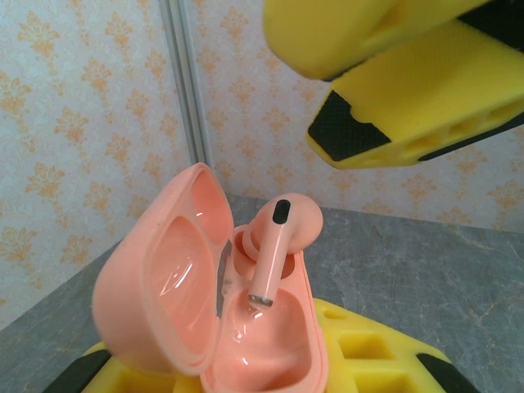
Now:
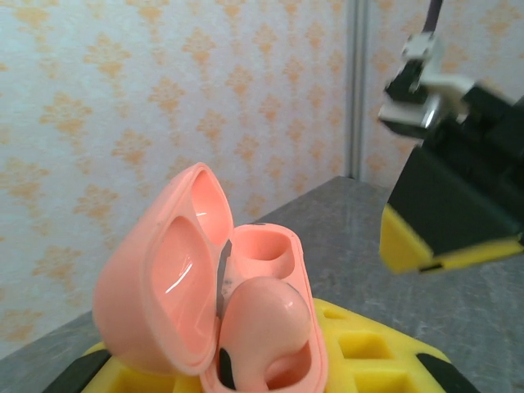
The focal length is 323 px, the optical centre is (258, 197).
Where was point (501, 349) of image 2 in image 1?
hidden
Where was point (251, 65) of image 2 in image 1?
[24, 70]
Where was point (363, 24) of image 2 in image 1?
[180, 19]
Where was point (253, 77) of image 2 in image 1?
[32, 86]
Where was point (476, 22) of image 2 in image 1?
hidden
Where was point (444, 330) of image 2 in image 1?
hidden
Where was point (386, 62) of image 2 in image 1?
[212, 61]
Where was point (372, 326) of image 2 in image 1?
on the gripper
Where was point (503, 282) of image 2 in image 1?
[352, 282]
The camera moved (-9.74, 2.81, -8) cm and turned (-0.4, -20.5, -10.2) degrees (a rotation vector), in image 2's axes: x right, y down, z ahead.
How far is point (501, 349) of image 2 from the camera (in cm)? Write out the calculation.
Same point in image 1: hidden, so can't triangulate
Depth ≈ 37.1 cm
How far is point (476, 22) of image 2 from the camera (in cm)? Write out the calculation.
Same point in image 1: hidden, so can't triangulate
Depth ≈ 58.1 cm
